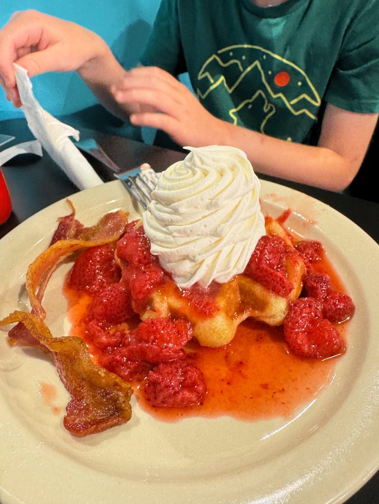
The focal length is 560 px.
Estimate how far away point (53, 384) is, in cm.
32.7
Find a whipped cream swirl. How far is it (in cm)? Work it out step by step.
Location: (205, 216)
Edge pixels: (188, 286), (222, 146)
Span in the image = sqrt((222 - 188)**2 + (286 - 146)**2) = 144 px
Actual span ~ 8.7 cm
Depth = focal length * actual span / span in the image = 560 * 8.7 / 144 = 33.8 cm
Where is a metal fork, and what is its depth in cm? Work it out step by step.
Location: (128, 177)
Edge pixels: (79, 140), (151, 191)
Span in the image = sqrt((151 - 79)**2 + (191 - 140)**2) = 88 px
Actual span ~ 7.1 cm
Depth = focal length * actual span / span in the image = 560 * 7.1 / 88 = 45.2 cm
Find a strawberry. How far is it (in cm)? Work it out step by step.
Location: (157, 340)
Edge pixels: (117, 351), (191, 332)
Span in the image = sqrt((191 - 117)**2 + (351 - 332)**2) = 76 px
Actual span ~ 4.6 cm
Depth = focal length * actual span / span in the image = 560 * 4.6 / 76 = 33.9 cm
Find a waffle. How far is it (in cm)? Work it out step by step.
Location: (230, 299)
Edge pixels: (142, 318), (306, 271)
Span in the image = sqrt((306 - 142)**2 + (318 - 271)**2) = 171 px
Actual span ~ 10.8 cm
Depth = focal length * actual span / span in the image = 560 * 10.8 / 171 = 35.4 cm
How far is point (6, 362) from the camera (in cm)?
33.3
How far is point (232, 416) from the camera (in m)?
0.315
